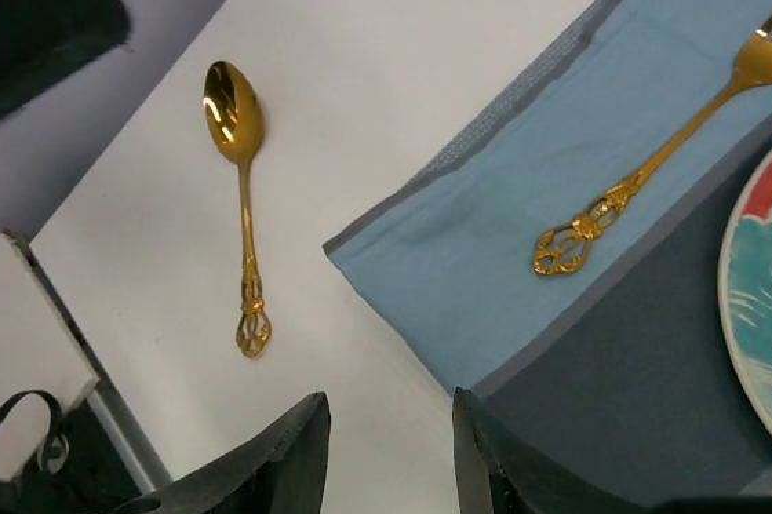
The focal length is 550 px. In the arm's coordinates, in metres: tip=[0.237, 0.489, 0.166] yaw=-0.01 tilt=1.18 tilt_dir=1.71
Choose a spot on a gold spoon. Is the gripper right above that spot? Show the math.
Gold spoon: pixel (233, 112)
Where the gripper would land: (493, 440)
Gap right in the picture ≈ -0.155 m
Gap up in the picture ≈ 0.215 m
Picture right, in the arm's axes = (cos(yaw), sin(yaw)) = (cos(-0.01), sin(-0.01)) = (1.000, -0.010)
Picture up, in the arm's axes = (-sin(yaw), cos(yaw)) = (0.010, 1.000)
Move = gap right · picture right + gap up · picture up = -0.155 · (1.000, -0.010) + 0.215 · (0.010, 1.000) = (-0.153, 0.217) m
Goal = tip + move = (0.237, 0.489) + (-0.153, 0.217) = (0.084, 0.706) m
Distance to move = √((-0.153)² + 0.217²) = 0.266 m
Lined up (within 0.02 m)? 0.266 ≥ 0.02, so no
